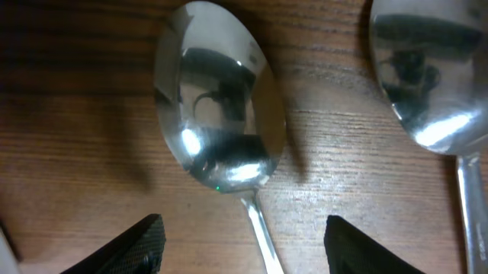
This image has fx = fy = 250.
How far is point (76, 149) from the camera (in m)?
0.10
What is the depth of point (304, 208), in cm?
11.8
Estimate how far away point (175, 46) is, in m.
0.08
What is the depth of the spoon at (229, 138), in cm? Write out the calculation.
Actual size: about 4.0 cm
Opposite edges: (175, 157), (284, 121)
Apparent size = sqrt((284 - 175)^2 + (157 - 121)^2) = 115 px
Distance from the camera = focal length * actual size / apparent size = 250 * 4.0 / 115 = 8.7 cm
